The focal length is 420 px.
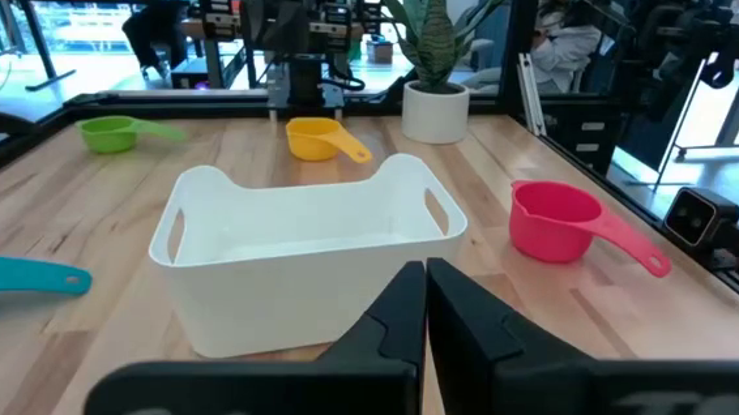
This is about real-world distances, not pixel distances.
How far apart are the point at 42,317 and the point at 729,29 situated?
3.292ft

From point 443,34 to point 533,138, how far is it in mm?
249

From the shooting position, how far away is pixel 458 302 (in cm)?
7.9

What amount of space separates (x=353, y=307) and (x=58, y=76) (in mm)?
3946

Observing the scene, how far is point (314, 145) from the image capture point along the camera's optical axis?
602 millimetres

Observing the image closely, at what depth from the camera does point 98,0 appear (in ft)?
10.18

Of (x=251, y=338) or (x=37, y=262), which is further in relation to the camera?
(x=37, y=262)

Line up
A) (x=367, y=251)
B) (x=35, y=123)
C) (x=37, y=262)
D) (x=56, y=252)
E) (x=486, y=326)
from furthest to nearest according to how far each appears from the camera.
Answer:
(x=35, y=123)
(x=56, y=252)
(x=37, y=262)
(x=367, y=251)
(x=486, y=326)

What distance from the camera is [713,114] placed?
2517mm

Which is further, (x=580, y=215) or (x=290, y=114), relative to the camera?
(x=290, y=114)

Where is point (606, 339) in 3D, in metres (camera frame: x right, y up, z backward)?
(0.187, -0.104, -0.325)

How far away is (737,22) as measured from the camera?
0.68 metres

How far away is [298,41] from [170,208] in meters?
0.33

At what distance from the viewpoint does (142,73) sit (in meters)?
3.32

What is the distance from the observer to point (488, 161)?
2.106ft

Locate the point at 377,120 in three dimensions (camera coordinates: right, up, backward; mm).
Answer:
(17, 164, -799)

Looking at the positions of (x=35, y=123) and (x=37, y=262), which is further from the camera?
(x=35, y=123)

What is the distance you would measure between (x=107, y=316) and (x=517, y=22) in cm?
76.2

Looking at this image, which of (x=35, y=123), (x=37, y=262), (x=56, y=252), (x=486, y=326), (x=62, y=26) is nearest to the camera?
(x=486, y=326)

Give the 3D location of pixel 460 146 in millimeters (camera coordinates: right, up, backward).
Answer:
(149, 100, -690)

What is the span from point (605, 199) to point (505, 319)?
20.74 inches

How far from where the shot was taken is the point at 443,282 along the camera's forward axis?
0.09 metres

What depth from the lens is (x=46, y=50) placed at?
3.25m
